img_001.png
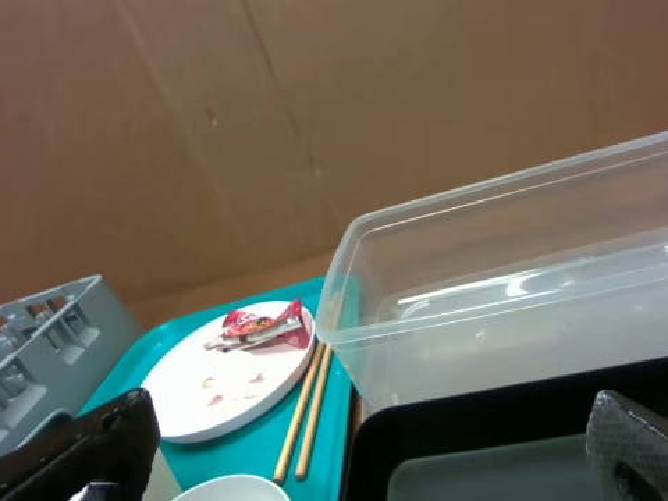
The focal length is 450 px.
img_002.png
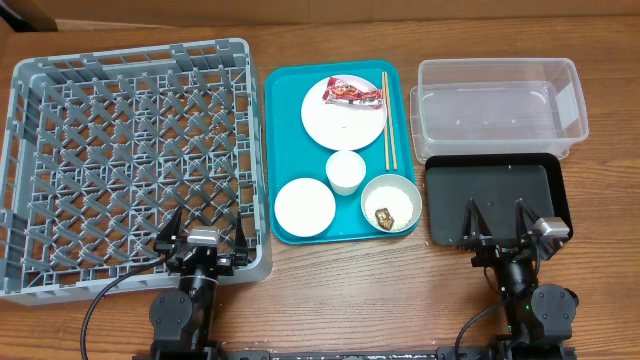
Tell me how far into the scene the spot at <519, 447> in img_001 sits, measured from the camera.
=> Around 10.7 in.
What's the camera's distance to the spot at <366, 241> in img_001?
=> Its depth is about 16.7 in.
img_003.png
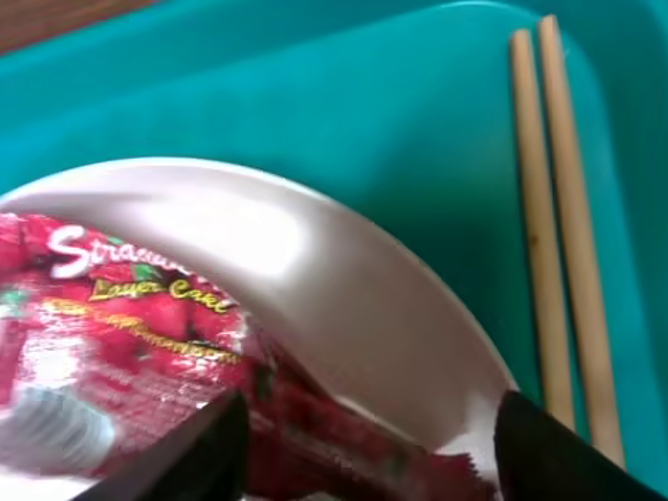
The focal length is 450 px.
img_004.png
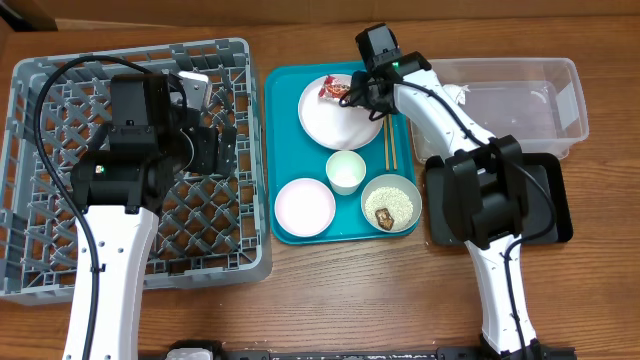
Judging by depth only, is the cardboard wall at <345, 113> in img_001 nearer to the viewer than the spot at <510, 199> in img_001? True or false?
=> false
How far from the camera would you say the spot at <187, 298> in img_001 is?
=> I'd say 28.3 in.
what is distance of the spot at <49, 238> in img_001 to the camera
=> That's 29.4 in.
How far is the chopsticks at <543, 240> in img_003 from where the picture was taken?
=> The camera is 4.3 in from the chopsticks at <543, 240> in img_003.
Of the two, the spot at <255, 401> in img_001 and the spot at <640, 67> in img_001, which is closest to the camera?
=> It's the spot at <255, 401> in img_001.
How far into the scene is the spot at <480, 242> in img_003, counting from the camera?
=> Somewhere near 4.6 in.
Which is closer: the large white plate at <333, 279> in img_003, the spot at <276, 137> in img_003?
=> The large white plate at <333, 279> in img_003 is closer to the camera.
